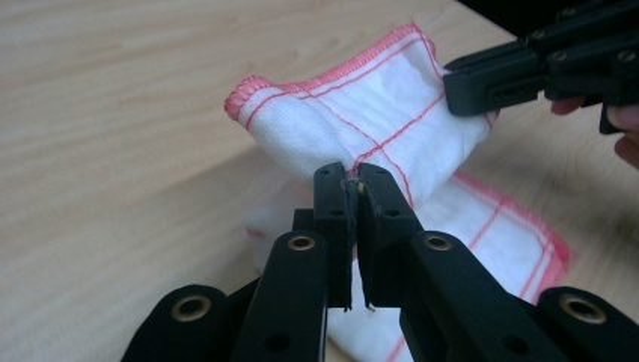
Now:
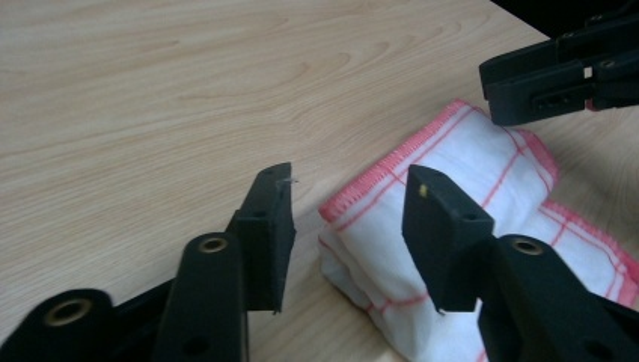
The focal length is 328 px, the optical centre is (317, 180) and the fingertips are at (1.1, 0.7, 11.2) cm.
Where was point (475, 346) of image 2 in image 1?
[396, 331]
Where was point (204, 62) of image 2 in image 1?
[146, 64]
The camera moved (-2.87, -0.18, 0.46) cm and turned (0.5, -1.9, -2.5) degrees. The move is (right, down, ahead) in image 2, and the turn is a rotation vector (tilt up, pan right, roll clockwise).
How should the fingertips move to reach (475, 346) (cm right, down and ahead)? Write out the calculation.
In image 1: (396, 331)
Lens distortion: small
Without the rotation = (396, 331) rotated by (-0.5, 1.9, 2.5) degrees = (401, 339)
Shift in x = 401 - 475 = -74 px
Pixels from centre = 401 - 317 = 84 px
Depth = (focal length * move right - pixels from centre * move ahead) / shift = (328 * (-2.87) - 84 * 0.46) / (-74) = (-941.36 - 38.64) / (-74) = -980 / (-74) = 13.2 cm
Right of the camera = (x - centre x) * depth / focal length = (475 - 317) * 13.2 / 328 = 6.4 cm
Down from the camera = (y - centre y) * depth / focal length = (346 - 180) * 13.2 / 328 = 6.7 cm
Offset = (right, down, depth) - fingertips = (6.4, 6.7, 13.2) - (1.1, 0.7, 11.2) = (5.3, 6.0, 2.0) cm
Between the fingers? no
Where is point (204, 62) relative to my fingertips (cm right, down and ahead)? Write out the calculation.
In image 1: (146, 64)
Lens distortion: small
Without the rotation = (146, 64) rotated by (-0.5, 1.9, 2.5) degrees = (165, 62)
Shift in x = 165 - 204 = -39 px
Pixels from centre = 165 - 317 = -152 px
Depth = (focal length * move right - pixels from centre * move ahead) / shift = (328 * (-2.87) - (-152) * 0.46) / (-39) = (-941.36 - (-69.92)) / (-39) = -871.44 / (-39) = 22.3 cm
Right of the camera = (x - centre x) * depth / focal length = (204 - 317) * 22.3 / 328 = -7.7 cm
Down from the camera = (y - centre y) * depth / focal length = (62 - 180) * 22.3 / 328 = -8.0 cm
Offset = (right, down, depth) - fingertips = (-7.7, -8.0, 22.3) - (1.1, 0.7, 11.2) = (-8.8, -8.7, 11.1) cm
Between the fingers? no
